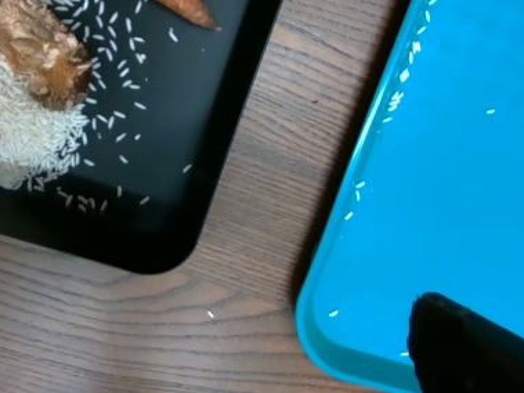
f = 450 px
the teal tray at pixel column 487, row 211 left-right relation to gripper:
right
gripper approach distance the teal tray:
17 cm
